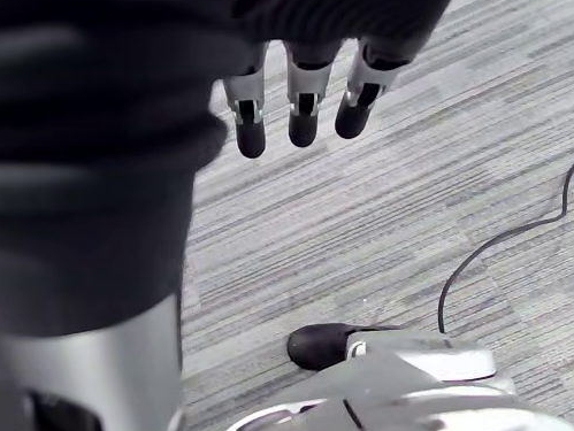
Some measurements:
Which one is deeper in the image, point column 558, row 379 or the striped floor at column 456, row 158?
Answer:
The striped floor at column 456, row 158
What's the camera depth reading for point column 228, row 166? (in cm)
Answer:
74.4 centimeters
How far does the camera sit from point column 33, row 46? (in cm)
Answer:
3.9 centimeters
What's the camera depth reading for point column 137, row 426? (in cm)
Answer:
6.5 centimeters
